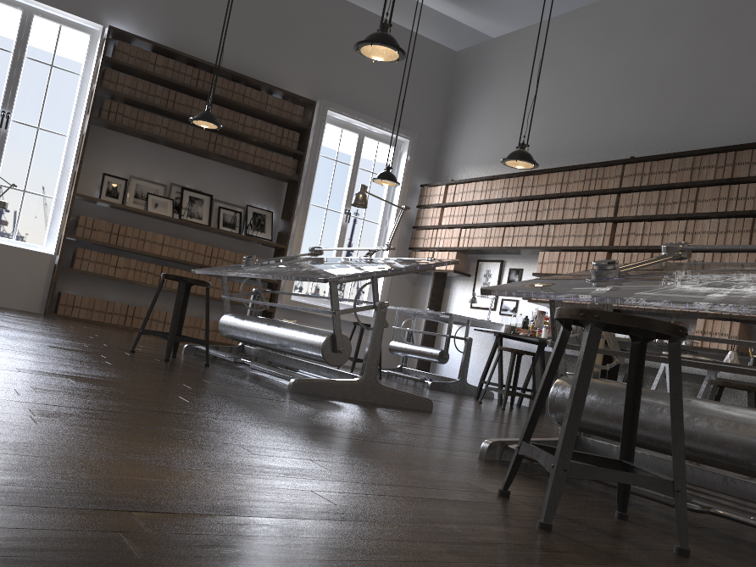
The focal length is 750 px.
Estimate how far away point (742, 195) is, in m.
5.88
